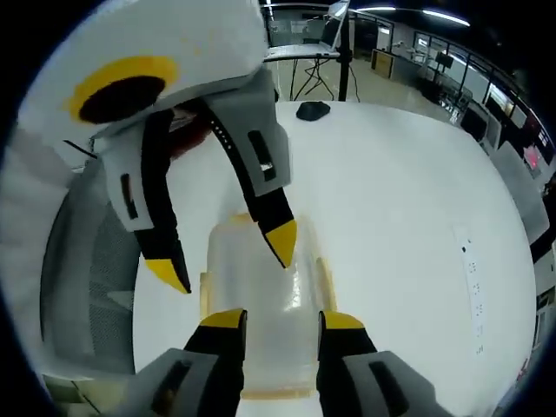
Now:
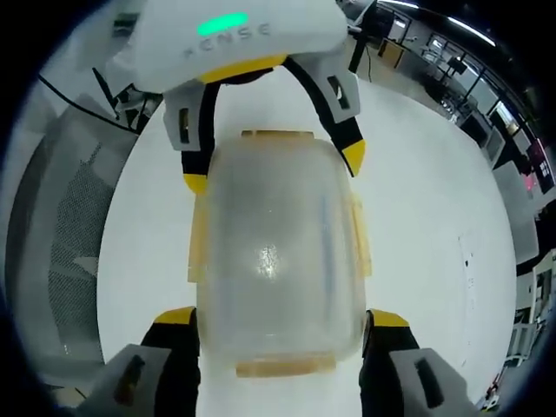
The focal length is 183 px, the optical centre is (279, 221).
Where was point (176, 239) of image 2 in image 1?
[205, 250]
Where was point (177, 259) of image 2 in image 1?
[206, 264]
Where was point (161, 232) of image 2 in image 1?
[193, 246]
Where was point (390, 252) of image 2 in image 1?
[378, 246]
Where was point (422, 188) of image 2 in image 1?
[408, 189]
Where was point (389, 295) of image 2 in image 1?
[381, 283]
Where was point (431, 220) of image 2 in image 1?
[418, 215]
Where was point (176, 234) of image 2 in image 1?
[205, 247]
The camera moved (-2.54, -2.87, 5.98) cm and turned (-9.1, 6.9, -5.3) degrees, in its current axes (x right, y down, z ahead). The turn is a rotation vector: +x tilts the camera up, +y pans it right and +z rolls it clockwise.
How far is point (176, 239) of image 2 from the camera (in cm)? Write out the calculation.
In image 1: (205, 250)
Lens distortion: too large to triangulate
Depth by eye: about 18.1 cm
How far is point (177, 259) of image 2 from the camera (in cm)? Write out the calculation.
In image 1: (206, 264)
Lens distortion: too large to triangulate
Depth by eye: about 17.3 cm
